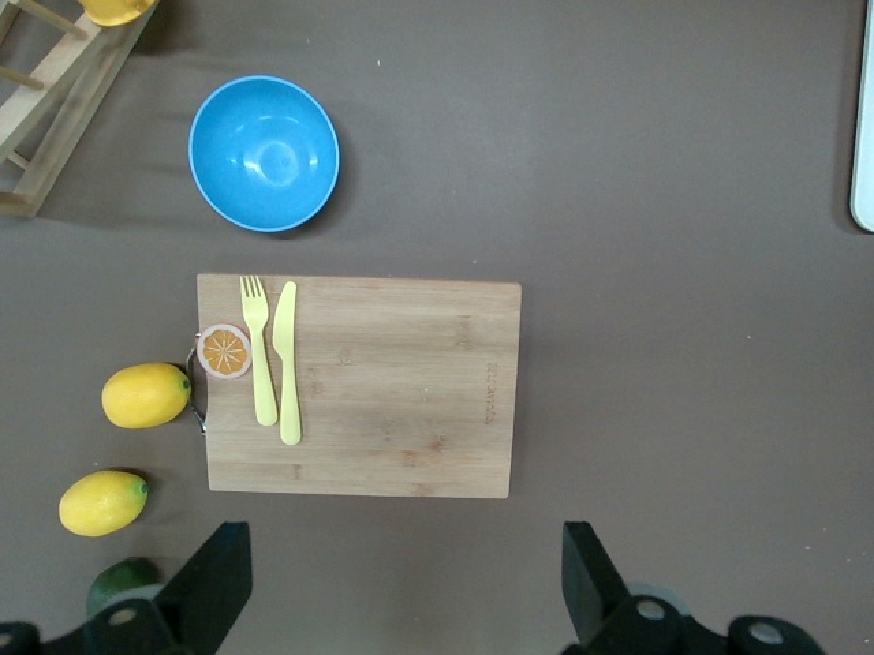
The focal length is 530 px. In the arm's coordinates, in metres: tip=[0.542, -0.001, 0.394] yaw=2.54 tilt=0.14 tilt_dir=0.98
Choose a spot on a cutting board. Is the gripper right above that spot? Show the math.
Cutting board: at (404, 367)
Going straight down, the gripper lands at: (430, 310)
Offset right in the image ≈ -0.028 m
Offset up in the image ≈ -0.059 m
Image right, in the arm's axes = (cos(yaw), sin(yaw)) = (cos(2.54), sin(2.54)) = (-0.824, 0.566)
Image up, in the arm's axes = (-sin(yaw), cos(yaw)) = (-0.566, -0.824)
Move = offset right * image right + offset up * image up = -0.028 * (-0.824, 0.566) + (-0.059) * (-0.566, -0.824) = (0.056, 0.033) m
Goal = tip + move = (0.542, -0.001) + (0.056, 0.033) = (0.598, 0.032) m
Distance to move = sqrt(0.056^2 + 0.033^2) = 0.065 m
Lined up (within 0.02 m)? 0.065 >= 0.02, so no
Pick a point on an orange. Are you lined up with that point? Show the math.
Orange: at (223, 344)
Going straight down, the gripper lands at: (430, 310)
Offset right in the image ≈ -0.213 m
Offset up in the image ≈ -0.029 m
Image right, in the arm's axes = (cos(yaw), sin(yaw)) = (cos(2.54), sin(2.54)) = (-0.824, 0.566)
Image up, in the arm's axes = (-sin(yaw), cos(yaw)) = (-0.566, -0.824)
Move = offset right * image right + offset up * image up = -0.213 * (-0.824, 0.566) + (-0.029) * (-0.566, -0.824) = (0.192, -0.097) m
Goal = tip + move = (0.542, -0.001) + (0.192, -0.097) = (0.734, -0.098) m
Distance to move = sqrt(0.192^2 + (-0.097)^2) = 0.215 m
Lined up (within 0.02 m)? 0.215 >= 0.02, so no
